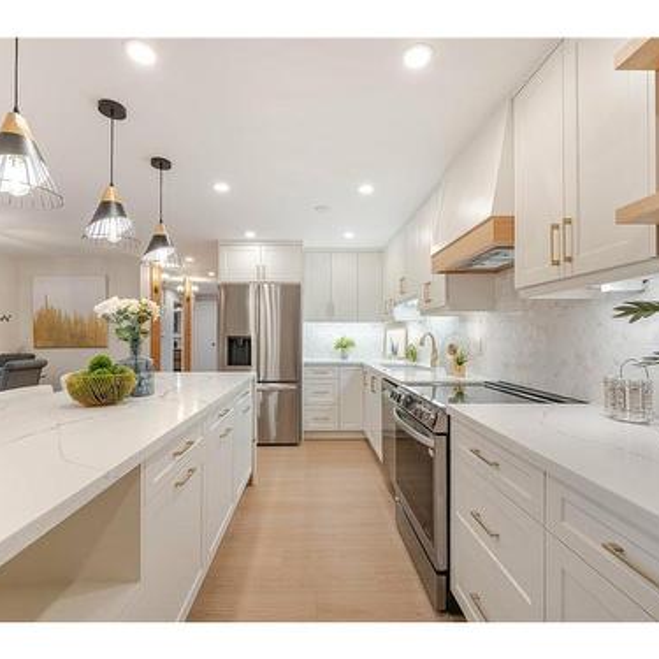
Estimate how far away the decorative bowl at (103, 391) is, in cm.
165.0
